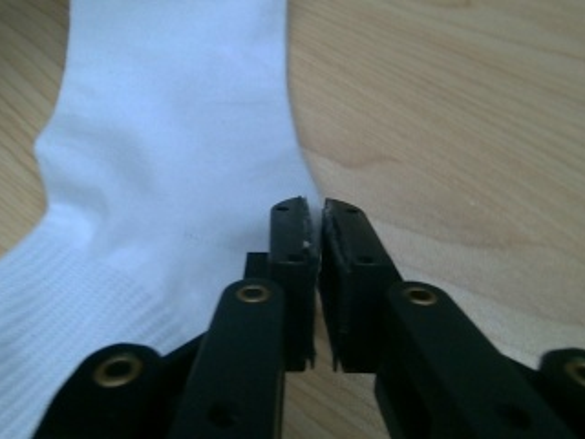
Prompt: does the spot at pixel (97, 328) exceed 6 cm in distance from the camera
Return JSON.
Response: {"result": true}

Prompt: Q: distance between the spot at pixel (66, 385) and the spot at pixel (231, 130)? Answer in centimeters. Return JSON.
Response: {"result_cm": 10.6}

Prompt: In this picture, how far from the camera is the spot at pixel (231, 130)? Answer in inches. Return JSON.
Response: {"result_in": 5.7}

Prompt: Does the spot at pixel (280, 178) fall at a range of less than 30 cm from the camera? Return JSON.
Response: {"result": true}

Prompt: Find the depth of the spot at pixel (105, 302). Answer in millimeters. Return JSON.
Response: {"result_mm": 118}

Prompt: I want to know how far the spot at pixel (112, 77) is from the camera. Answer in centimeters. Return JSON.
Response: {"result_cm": 16.2}

